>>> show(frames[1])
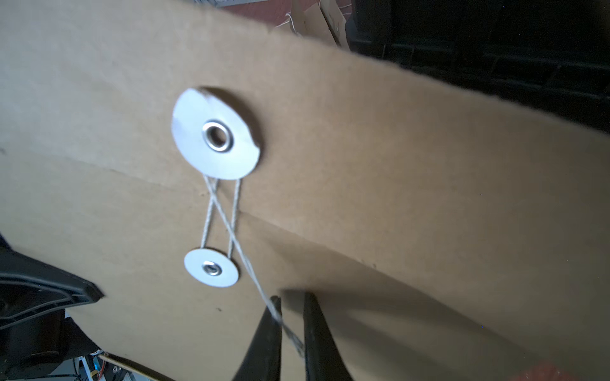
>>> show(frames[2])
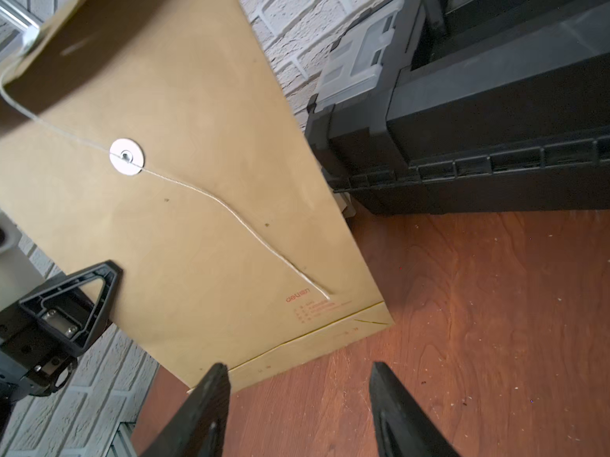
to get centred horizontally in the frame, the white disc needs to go right.
